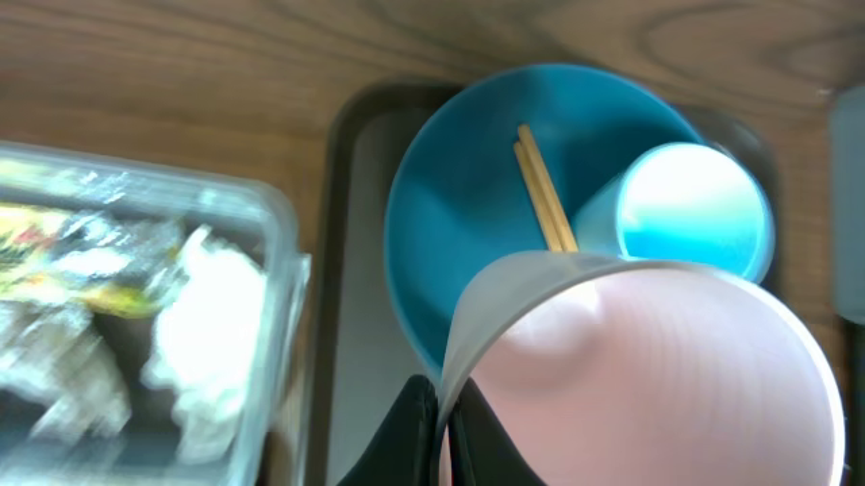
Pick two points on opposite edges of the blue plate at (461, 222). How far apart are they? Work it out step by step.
Real size ≈ 17.4 cm
Opposite edges: (388, 285), (624, 79)
Size in the image = √((624 - 388)² + (285 - 79)²) = 313 px
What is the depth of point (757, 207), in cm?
20.6
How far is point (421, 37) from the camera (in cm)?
29.3
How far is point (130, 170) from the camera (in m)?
0.259
